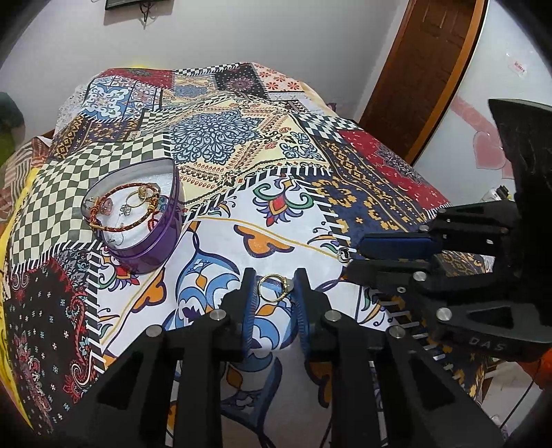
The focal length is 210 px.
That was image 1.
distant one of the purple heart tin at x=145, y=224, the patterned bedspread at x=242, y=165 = the patterned bedspread
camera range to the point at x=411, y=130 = 137.0 cm
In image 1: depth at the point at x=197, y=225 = 16.2 cm
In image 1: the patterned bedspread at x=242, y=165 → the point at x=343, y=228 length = 11.6 cm
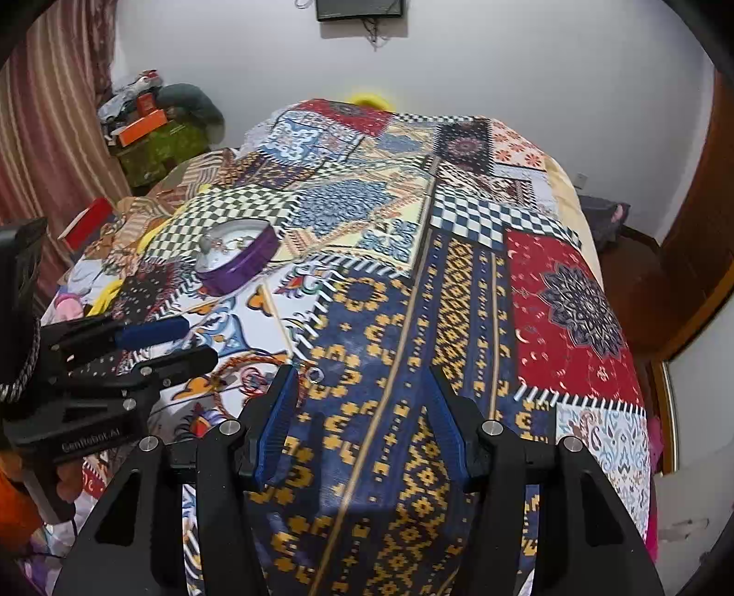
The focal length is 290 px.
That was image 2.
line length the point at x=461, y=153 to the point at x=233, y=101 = 142.7 cm
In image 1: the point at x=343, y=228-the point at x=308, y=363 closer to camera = the point at x=308, y=363
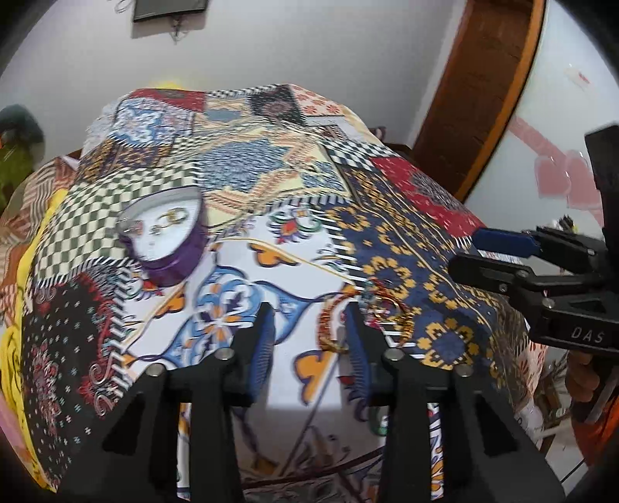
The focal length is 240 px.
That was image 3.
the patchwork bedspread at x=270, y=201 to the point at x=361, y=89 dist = 170.4 cm
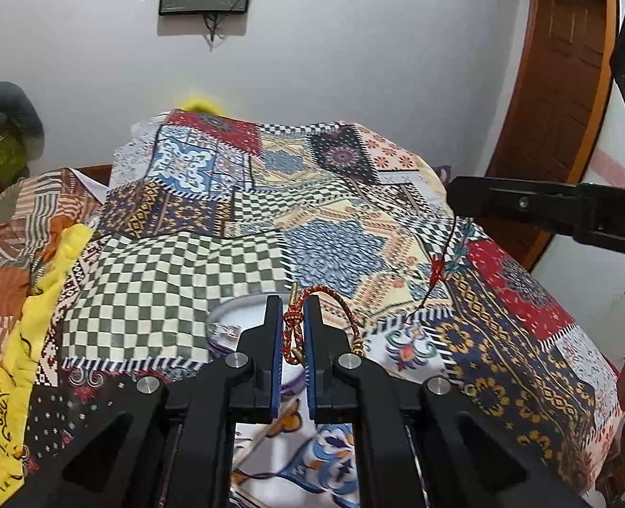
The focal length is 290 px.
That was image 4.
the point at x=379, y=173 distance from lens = 68.9 cm
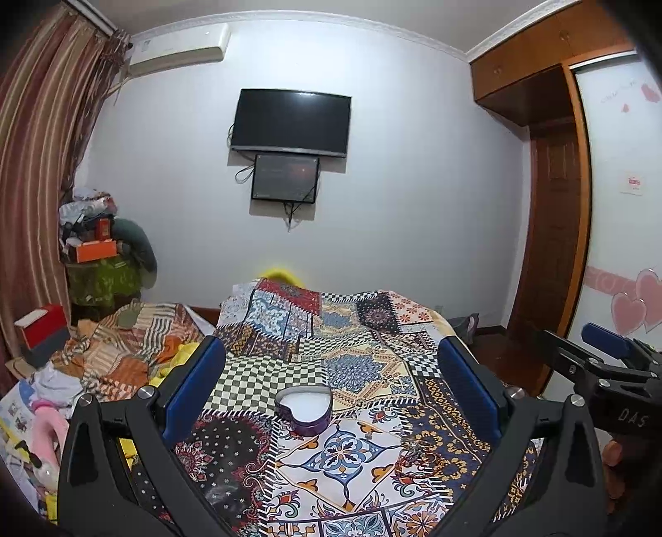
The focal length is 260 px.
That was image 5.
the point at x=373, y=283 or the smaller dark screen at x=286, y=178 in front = the smaller dark screen at x=286, y=178
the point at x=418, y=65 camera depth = 142.0 cm
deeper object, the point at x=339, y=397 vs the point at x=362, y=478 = the point at x=339, y=397
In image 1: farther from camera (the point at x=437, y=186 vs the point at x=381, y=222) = the point at x=437, y=186
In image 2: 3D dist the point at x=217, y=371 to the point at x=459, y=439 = 16.8 cm
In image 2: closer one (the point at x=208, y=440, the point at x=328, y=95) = the point at x=208, y=440
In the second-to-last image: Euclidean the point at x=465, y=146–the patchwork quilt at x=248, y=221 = 198.3 cm
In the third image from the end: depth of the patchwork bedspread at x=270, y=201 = 22.5 cm
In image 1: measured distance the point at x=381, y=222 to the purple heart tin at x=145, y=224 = 18.7 cm
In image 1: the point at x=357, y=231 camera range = 15.4 cm
